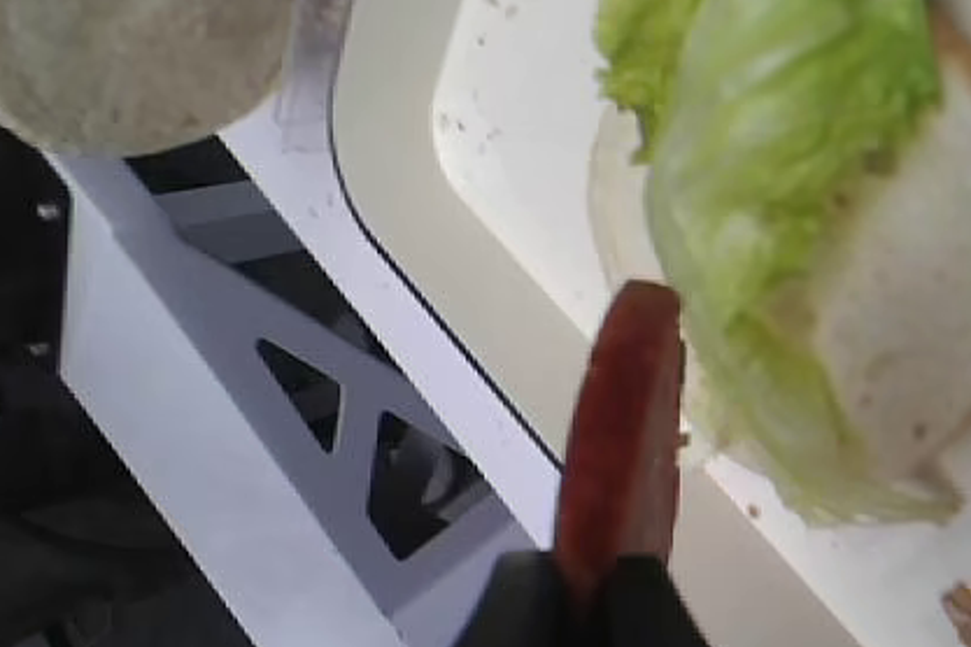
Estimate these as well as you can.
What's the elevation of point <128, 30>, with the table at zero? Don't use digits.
Six centimetres
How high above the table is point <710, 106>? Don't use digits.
Three centimetres
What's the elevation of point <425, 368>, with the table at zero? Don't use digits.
Zero centimetres
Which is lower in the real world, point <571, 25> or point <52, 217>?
Point <571, 25>
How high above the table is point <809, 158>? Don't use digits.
Three centimetres
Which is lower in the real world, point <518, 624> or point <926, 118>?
Point <926, 118>
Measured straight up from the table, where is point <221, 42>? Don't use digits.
Three centimetres
